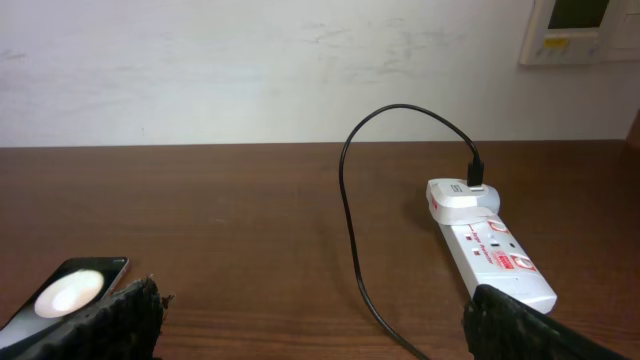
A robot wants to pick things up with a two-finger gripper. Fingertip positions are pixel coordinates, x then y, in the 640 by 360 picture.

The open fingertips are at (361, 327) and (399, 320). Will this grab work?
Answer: No

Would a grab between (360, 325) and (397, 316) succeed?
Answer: No

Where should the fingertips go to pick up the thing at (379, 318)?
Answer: [[350, 302], [377, 295]]

